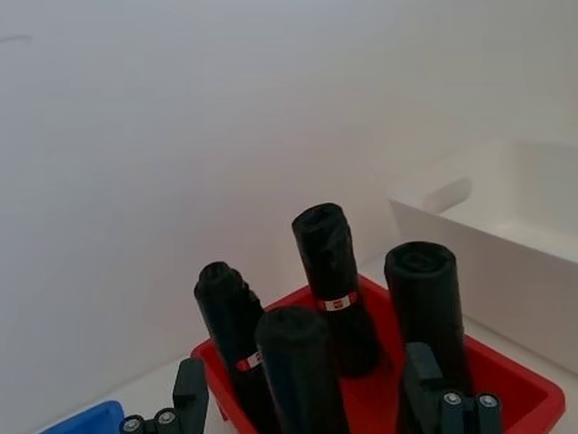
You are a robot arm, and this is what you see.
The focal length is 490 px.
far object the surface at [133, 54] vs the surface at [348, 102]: The surface at [348, 102].
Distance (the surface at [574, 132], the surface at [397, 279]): 62cm.
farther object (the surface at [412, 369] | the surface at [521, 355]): The surface at [521, 355].
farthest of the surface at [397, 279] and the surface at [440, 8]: The surface at [440, 8].
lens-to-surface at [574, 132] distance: 76cm.
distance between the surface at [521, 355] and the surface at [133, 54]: 44cm.
